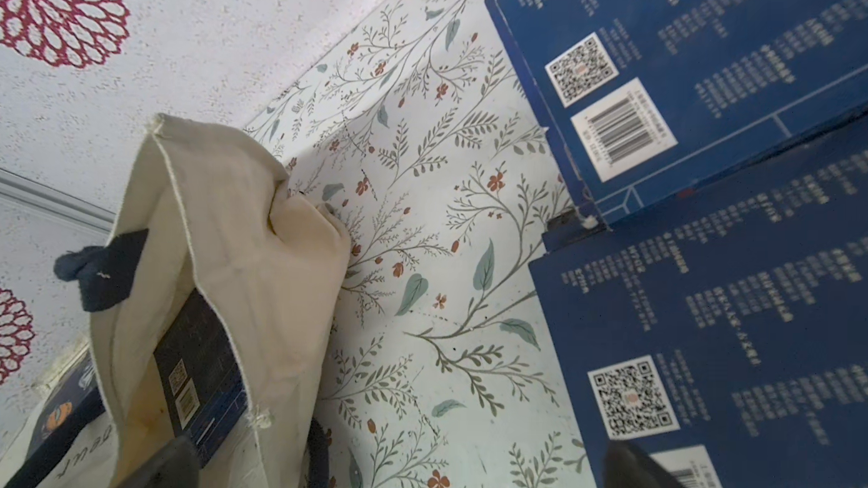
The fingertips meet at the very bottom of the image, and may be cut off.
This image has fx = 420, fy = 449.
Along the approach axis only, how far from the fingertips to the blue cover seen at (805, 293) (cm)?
approx. 5.3 centimetres
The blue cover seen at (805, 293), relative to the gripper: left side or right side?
right
